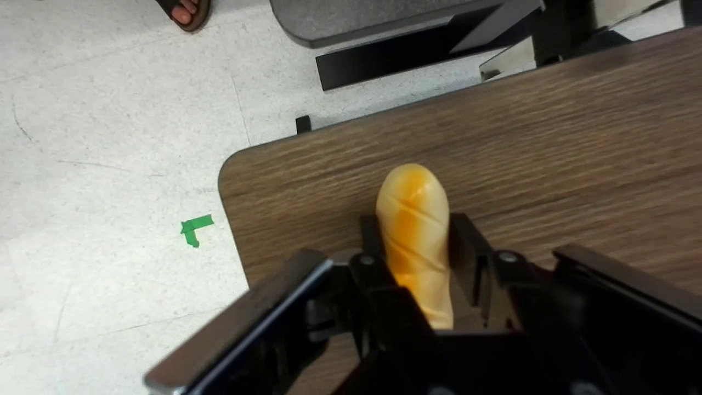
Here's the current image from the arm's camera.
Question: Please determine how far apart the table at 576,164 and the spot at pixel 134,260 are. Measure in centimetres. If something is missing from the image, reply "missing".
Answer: 95.0 cm

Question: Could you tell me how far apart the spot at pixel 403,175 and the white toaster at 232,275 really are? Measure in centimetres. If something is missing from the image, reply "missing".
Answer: missing

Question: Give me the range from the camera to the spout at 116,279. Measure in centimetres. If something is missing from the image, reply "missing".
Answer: missing

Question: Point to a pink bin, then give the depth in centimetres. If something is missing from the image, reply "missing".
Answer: missing

